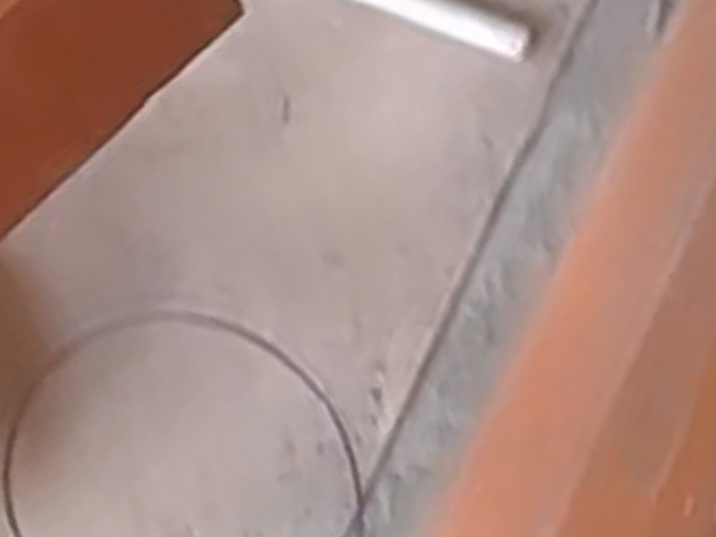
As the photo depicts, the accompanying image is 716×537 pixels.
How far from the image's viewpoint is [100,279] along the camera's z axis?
0.998m

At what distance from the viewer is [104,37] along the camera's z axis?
41.3 centimetres

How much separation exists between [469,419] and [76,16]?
651 millimetres

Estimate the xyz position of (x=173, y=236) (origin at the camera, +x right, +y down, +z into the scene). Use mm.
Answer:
(-133, -23, 1012)

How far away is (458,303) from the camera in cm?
103.5

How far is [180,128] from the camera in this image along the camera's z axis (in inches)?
40.49

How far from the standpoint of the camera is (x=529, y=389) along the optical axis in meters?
1.015

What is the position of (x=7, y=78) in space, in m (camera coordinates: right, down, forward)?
(-0.101, -0.055, 0.399)

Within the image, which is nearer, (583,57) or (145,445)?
(145,445)

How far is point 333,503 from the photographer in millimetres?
987

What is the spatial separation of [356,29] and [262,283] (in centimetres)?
20.9

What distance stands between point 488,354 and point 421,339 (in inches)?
1.89

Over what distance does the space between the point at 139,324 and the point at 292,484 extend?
0.154m

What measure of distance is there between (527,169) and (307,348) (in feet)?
0.691

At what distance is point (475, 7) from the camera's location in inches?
41.52

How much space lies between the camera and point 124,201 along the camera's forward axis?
1.009m

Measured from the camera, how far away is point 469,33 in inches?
41.66

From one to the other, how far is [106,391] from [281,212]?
7.16 inches

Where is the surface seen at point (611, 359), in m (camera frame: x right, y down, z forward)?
(0.175, 0.062, 1.012)
